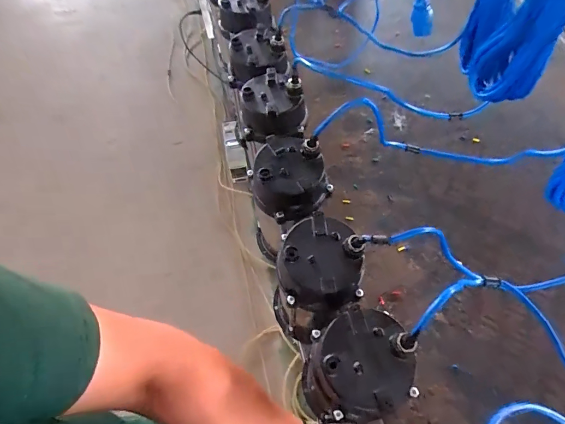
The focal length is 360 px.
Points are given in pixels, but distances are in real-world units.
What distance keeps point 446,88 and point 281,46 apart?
599 mm

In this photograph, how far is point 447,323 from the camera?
0.66 meters

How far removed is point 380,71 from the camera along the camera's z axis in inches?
39.86

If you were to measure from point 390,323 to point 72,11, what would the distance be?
8.536ft

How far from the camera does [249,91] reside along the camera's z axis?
64.1 centimetres

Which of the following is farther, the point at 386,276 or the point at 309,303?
the point at 386,276

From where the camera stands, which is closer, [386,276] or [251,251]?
[386,276]

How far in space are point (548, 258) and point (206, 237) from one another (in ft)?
4.86

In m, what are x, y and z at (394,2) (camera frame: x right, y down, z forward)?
(0.372, -0.694, 1.189)

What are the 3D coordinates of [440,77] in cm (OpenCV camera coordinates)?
(45.9, -38.9, 103.4)

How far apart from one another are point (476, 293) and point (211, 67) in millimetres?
1538

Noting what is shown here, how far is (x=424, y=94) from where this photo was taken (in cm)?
106.7

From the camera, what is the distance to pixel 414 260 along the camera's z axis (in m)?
0.73

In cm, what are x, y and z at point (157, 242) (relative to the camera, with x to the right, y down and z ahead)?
(-65.8, 16.1, 196.9)

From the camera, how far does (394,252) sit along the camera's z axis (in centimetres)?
74.9

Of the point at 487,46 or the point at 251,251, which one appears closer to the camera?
the point at 487,46

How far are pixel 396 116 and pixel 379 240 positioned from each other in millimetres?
587

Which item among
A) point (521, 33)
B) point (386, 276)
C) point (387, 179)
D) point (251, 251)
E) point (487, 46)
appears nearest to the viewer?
point (521, 33)

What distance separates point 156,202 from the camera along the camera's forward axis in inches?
74.84

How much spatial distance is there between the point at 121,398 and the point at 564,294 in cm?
75.8

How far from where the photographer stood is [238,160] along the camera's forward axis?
1.68 meters

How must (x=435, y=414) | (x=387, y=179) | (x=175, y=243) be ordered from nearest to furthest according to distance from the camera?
(x=435, y=414) → (x=387, y=179) → (x=175, y=243)

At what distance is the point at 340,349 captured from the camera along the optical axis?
42.0 cm
